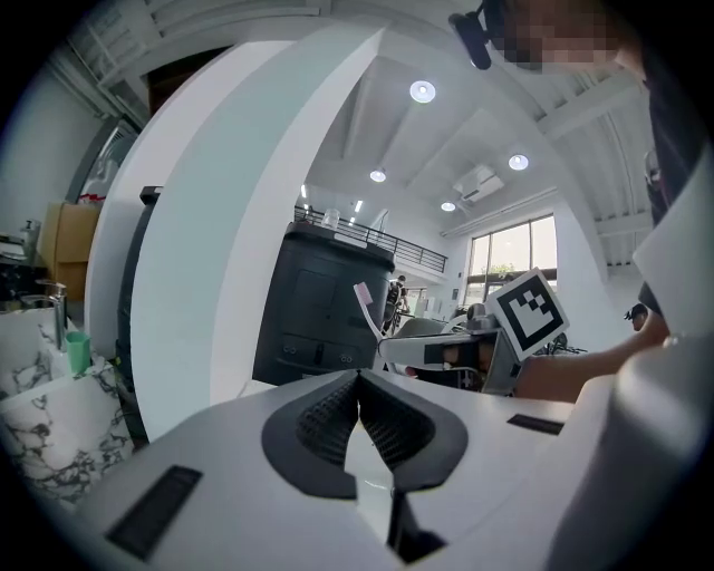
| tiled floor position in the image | Not in view |
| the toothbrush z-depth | 0.23 m |
